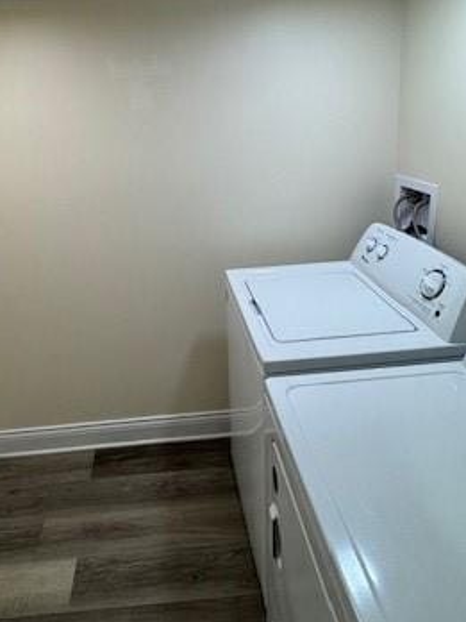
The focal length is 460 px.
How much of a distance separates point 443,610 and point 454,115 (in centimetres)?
142

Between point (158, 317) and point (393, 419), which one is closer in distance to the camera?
point (393, 419)

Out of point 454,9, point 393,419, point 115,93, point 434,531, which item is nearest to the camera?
point 434,531

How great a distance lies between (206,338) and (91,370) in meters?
0.57

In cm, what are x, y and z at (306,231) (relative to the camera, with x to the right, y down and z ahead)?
(32, -38, 209)

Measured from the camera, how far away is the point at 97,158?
1.82 meters

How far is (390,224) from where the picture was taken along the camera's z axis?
2.13 metres

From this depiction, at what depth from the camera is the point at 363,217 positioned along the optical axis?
2.10m

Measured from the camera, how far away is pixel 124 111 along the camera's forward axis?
5.77 feet

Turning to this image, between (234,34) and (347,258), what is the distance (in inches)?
43.2

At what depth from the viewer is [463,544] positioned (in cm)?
87

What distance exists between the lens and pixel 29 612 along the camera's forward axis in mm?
1734

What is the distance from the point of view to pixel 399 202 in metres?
2.02

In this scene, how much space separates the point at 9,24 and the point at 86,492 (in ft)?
6.60

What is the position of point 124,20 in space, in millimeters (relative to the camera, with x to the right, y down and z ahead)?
(-429, -1150, 1613)

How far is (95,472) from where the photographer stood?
7.53 feet

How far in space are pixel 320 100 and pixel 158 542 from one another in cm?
188

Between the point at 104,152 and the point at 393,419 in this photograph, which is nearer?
the point at 393,419

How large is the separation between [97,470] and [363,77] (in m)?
2.13

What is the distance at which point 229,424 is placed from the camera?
2.42 meters

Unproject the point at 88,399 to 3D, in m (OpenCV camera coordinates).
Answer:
(-0.72, 0.41, 2.32)

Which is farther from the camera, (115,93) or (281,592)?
(115,93)

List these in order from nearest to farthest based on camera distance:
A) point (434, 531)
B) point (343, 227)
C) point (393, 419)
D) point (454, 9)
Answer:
point (434, 531), point (393, 419), point (454, 9), point (343, 227)
